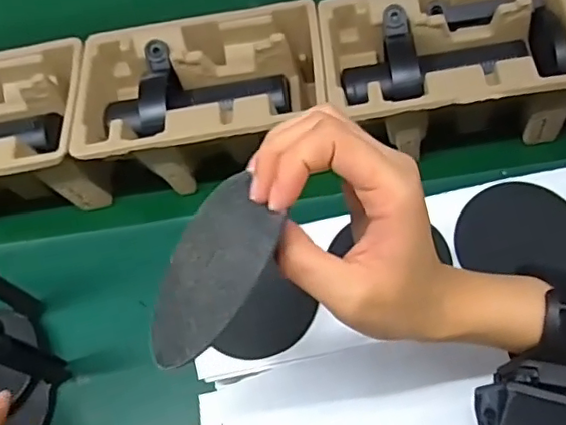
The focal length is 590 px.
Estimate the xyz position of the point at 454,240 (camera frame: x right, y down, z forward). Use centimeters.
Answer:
(13.0, 2.1, 42.9)

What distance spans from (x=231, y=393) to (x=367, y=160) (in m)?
0.243

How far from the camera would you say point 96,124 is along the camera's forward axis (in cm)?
57.0

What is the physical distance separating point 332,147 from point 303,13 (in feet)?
1.195

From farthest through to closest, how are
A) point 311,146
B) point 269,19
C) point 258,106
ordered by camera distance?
point 269,19 → point 258,106 → point 311,146

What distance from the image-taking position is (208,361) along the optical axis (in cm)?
43.4

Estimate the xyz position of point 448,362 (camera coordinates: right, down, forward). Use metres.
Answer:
(0.107, 0.097, 0.370)

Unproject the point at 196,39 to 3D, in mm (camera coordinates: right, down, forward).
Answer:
(-82, -169, 589)

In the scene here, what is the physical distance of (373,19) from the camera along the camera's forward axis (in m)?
0.544

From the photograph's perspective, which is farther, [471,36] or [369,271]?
[471,36]

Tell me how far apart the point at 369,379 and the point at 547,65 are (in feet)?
1.043

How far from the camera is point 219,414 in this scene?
0.416 metres

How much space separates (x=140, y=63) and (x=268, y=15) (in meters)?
0.135

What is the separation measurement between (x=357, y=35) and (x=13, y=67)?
0.340m

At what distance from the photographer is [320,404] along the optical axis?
1.315 ft

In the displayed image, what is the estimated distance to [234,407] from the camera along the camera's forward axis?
41.3cm

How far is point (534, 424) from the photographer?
287 mm

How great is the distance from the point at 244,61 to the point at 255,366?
302 millimetres

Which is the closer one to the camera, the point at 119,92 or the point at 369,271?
the point at 369,271

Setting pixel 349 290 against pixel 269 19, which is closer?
pixel 349 290

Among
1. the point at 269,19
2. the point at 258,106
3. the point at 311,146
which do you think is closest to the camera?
the point at 311,146

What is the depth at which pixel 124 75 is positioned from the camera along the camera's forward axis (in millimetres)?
612

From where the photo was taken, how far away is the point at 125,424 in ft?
1.670
